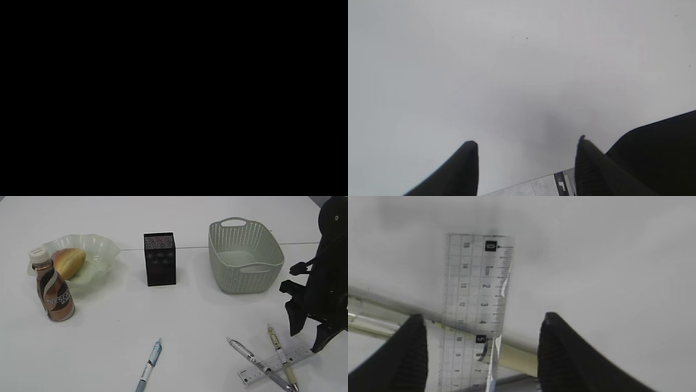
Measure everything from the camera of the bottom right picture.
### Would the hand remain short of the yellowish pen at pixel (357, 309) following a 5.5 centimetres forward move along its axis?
no

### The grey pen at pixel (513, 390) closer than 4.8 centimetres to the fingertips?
no

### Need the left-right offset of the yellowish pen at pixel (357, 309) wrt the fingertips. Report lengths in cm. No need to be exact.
6 centimetres left

